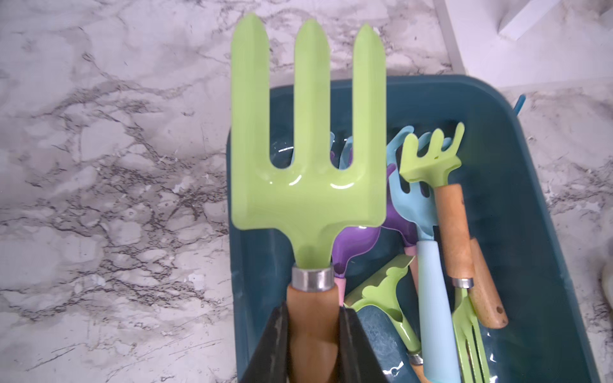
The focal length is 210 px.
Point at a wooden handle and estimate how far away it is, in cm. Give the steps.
Location: (484, 296)
Endpoints: (469, 290), (493, 280)
Span in the image = √((493 - 469)² + (290 - 280)²) = 26 px
True span ≈ 2.5 cm
Depth = focal length × true span / span in the image = 210 × 2.5 / 26 = 20.2 cm
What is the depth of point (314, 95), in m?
0.088
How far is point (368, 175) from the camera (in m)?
0.087
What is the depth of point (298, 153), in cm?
8.8
